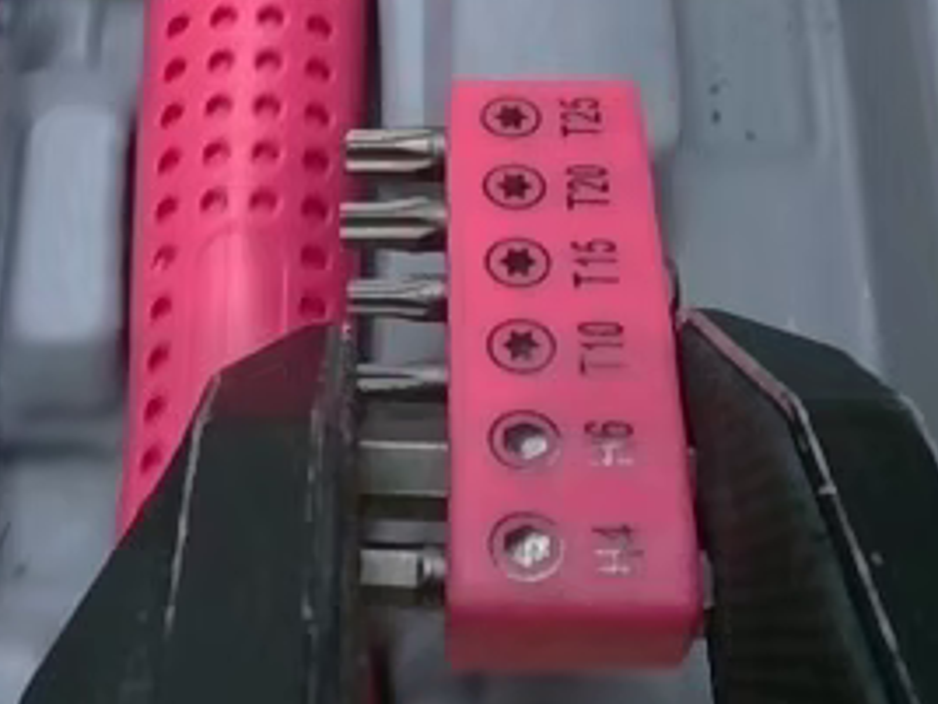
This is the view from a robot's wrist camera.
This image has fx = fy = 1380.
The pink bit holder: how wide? about 1.6 centimeters
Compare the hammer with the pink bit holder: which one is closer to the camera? the pink bit holder
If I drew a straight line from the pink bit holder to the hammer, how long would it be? about 4.5 centimeters
